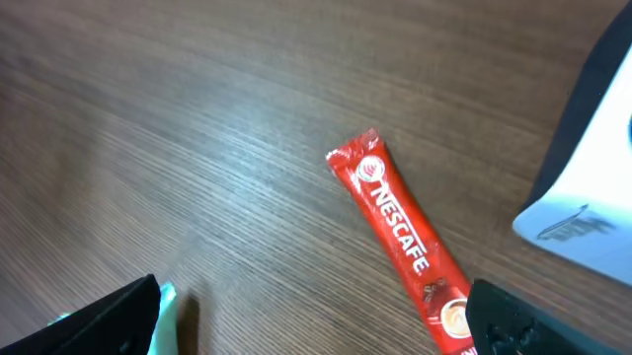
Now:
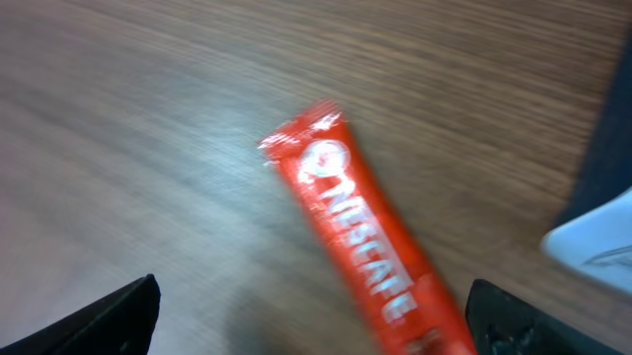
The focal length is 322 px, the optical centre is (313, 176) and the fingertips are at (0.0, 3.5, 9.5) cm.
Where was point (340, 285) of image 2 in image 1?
[379, 253]
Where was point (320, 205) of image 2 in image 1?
[367, 200]
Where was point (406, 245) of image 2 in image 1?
[423, 226]
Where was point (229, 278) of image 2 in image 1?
[303, 248]
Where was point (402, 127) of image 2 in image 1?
[423, 148]
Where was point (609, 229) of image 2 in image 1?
[544, 213]
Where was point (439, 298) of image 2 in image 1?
[445, 260]
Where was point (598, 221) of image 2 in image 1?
[539, 209]
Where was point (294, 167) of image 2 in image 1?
[350, 174]
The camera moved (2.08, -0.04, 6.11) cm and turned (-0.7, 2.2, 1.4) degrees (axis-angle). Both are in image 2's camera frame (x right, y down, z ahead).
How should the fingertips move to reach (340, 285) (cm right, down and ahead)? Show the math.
Same point in image 1: (379, 253)
Lens distortion: small
Without the rotation = (379, 253) rotated by (0.7, -2.2, -1.4) degrees = (368, 247)
Shift in y = 247 - 285 = -38 px
Pixels from centre = 247 - 176 = 71 px
Depth = (focal length * move down - pixels from centre * move ahead) / shift = (322 * (-0.04) - 71 * 6.11) / (-38) = (-12.88 - 433.81) / (-38) = -446.69 / (-38) = 11.8 cm
Right of the camera = (x - centre x) * depth / focal length = (340 - 313) * 11.8 / 322 = 1.0 cm
Down from the camera = (y - centre y) * depth / focal length = (285 - 176) * 11.8 / 322 = 4.0 cm
Offset = (right, down, depth) - fingertips = (1.0, 4.0, 11.8) - (0.0, 3.5, 9.5) = (1.0, 0.5, 2.3) cm
If I closed now, would that point be between the fingertips? no
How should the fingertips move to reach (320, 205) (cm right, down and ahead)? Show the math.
Same point in image 1: (367, 200)
Lens distortion: small
Without the rotation = (367, 200) rotated by (0.7, -2.2, -1.4) degrees = (355, 195)
Shift in x = 355 - 320 = 35 px
Pixels from centre = 355 - 313 = 42 px
Depth = (focal length * move right - pixels from centre * move ahead) / shift = (322 * 2.08 - 42 * 6.11) / 35 = (669.76 - 256.62) / 35 = 413.14 / 35 = 11.8 cm
Right of the camera = (x - centre x) * depth / focal length = (320 - 313) * 11.8 / 322 = 0.3 cm
Down from the camera = (y - centre y) * depth / focal length = (205 - 176) * 11.8 / 322 = 1.1 cm
Offset = (right, down, depth) - fingertips = (0.3, 1.1, 11.8) - (0.0, 3.5, 9.5) = (0.3, -2.4, 2.3) cm
If I closed now, would that point be between the fingertips? no
